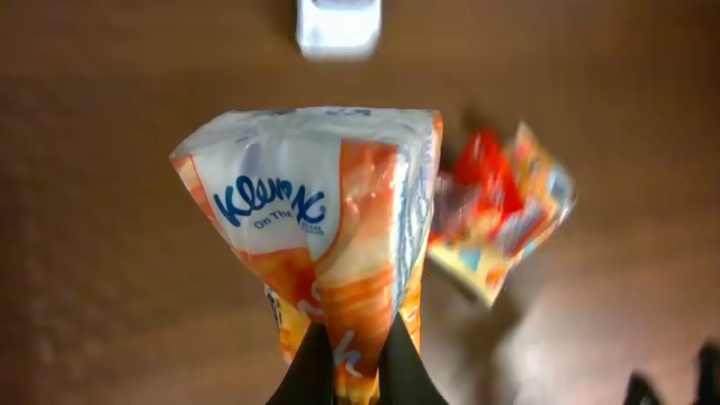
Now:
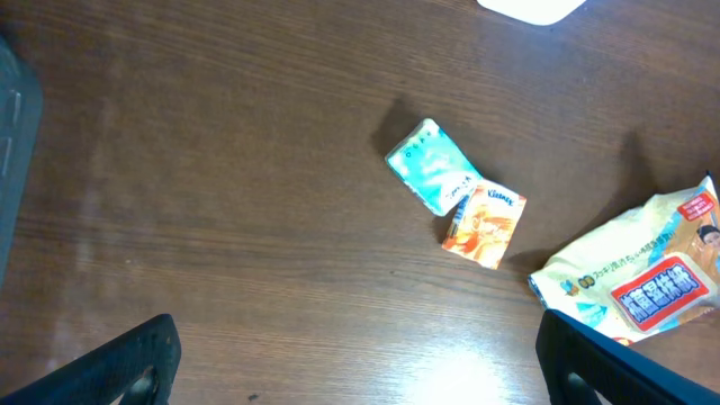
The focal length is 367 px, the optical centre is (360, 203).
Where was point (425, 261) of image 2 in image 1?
hidden
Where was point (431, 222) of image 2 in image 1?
hidden
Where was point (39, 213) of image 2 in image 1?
out of view
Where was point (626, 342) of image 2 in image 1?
[507, 271]
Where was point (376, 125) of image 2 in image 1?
hidden
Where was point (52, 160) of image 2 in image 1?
out of view
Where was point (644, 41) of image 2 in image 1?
[450, 39]
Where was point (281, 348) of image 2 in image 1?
[239, 369]
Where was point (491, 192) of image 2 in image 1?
hidden
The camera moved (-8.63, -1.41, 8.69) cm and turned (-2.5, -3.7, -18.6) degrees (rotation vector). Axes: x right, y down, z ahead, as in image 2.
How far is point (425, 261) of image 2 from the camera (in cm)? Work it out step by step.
Match in image 1: hidden, so can't triangulate
Depth ~ 36.1 cm
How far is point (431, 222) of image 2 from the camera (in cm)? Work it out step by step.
Match in image 1: hidden, so can't triangulate
Depth ~ 36.0 cm
